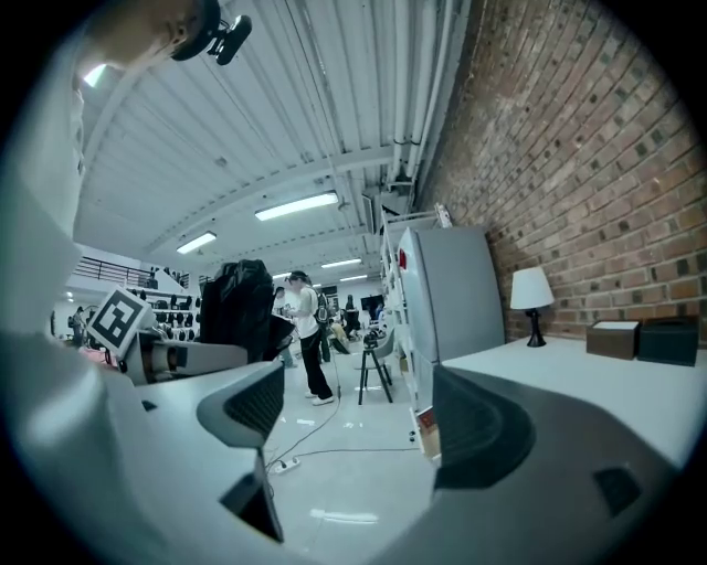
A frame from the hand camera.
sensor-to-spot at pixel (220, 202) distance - 2.08 m
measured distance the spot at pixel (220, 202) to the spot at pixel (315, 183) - 1.57 m
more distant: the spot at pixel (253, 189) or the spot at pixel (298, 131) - the spot at pixel (253, 189)
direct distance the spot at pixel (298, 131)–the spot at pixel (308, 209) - 1.55 m
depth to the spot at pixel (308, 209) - 2.93 m
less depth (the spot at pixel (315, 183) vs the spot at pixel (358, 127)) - the spot at pixel (358, 127)
